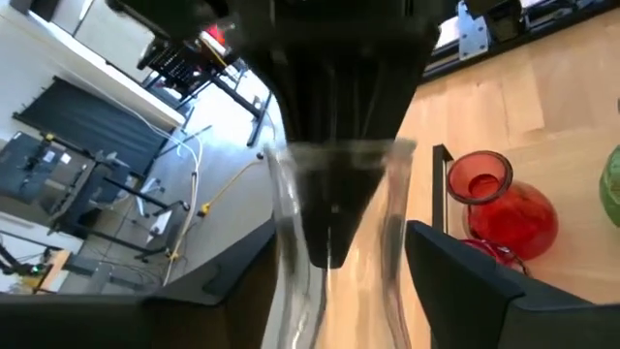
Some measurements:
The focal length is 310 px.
> How far are the fingers' ends from the red vase at (x=511, y=216)?
17.8 cm
